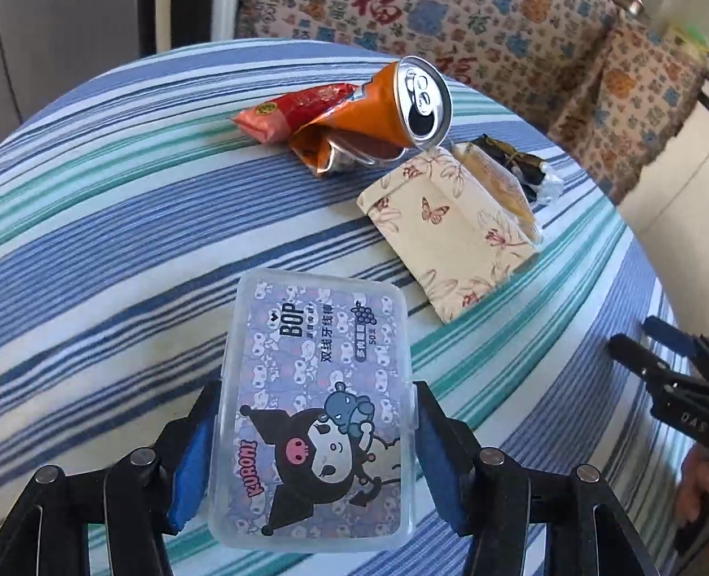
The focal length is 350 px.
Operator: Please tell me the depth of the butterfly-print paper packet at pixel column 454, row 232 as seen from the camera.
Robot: 160 mm
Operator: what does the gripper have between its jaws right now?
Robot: it has a clear plastic case with a kuromi cartoon on it.
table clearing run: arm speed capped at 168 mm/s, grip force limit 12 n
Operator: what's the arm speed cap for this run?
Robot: 168 mm/s
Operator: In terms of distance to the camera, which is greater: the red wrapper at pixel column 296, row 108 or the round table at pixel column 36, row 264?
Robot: the red wrapper
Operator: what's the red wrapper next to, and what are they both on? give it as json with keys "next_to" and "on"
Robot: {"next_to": "crushed can", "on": "striped tablecloth"}
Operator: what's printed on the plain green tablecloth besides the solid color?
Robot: the tablecloth isn't plain green, it has blue, white and green stripes.
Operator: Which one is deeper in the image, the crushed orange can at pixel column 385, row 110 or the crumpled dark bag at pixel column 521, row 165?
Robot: the crumpled dark bag
